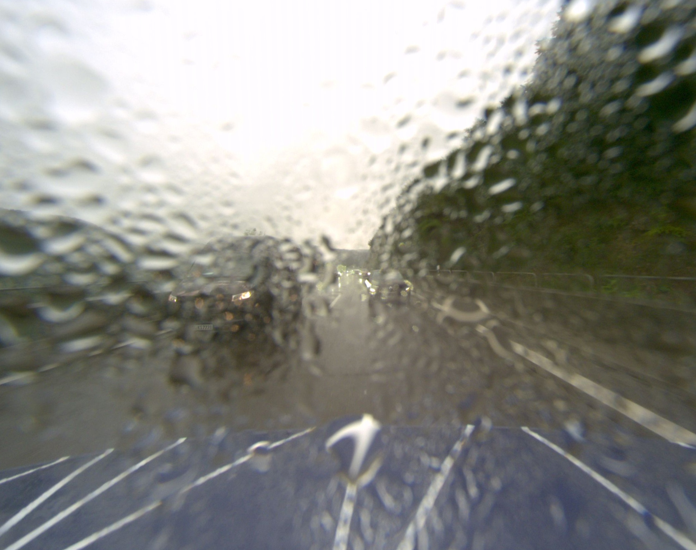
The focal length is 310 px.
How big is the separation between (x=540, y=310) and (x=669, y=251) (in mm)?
17666

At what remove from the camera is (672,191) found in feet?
65.7

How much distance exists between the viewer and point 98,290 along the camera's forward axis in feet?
27.6

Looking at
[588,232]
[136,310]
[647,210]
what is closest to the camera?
[136,310]

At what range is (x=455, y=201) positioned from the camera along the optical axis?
117ft

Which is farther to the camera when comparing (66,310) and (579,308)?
(66,310)

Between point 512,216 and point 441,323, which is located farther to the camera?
point 512,216

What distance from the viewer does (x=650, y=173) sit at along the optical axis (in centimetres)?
2119

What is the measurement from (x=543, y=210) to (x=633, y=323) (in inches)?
1099

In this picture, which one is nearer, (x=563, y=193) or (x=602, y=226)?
(x=602, y=226)

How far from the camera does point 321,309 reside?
12.7 metres

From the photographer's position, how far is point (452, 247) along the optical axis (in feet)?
121

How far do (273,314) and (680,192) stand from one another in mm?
28515

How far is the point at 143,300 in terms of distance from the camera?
388 inches

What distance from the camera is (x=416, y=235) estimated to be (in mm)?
51535

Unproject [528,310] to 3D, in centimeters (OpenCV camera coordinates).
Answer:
(455, 88, 741)

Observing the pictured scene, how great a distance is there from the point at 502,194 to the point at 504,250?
804 cm

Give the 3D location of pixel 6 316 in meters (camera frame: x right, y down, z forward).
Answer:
(-6.64, 0.81, 6.51)

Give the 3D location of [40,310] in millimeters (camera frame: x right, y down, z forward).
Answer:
(-6757, 769, 7305)

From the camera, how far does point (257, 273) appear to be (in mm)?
8646

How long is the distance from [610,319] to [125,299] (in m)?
12.0

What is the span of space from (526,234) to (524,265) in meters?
3.91

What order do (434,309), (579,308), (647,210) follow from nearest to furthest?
(579,308)
(434,309)
(647,210)
